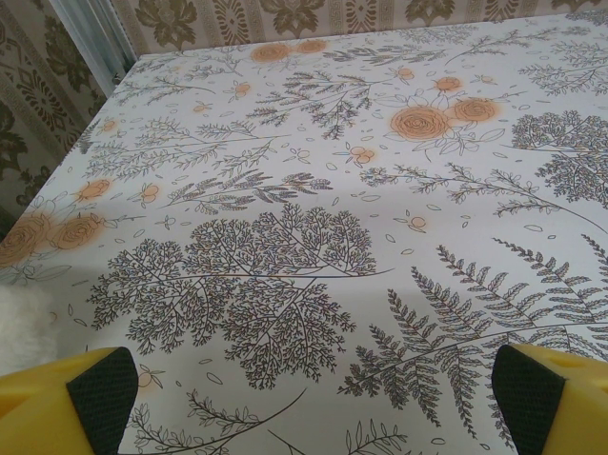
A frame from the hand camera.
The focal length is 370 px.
[request] Tell me the distance from the viewpoint to the surface at column 124, row 188.
[reply] 261 mm
[request] Tell me the distance from the viewpoint to the surface at column 502, row 159.
[reply] 229 mm
[request] Tell me the distance from the viewpoint to the surface at column 356, row 181.
[reply] 234 mm
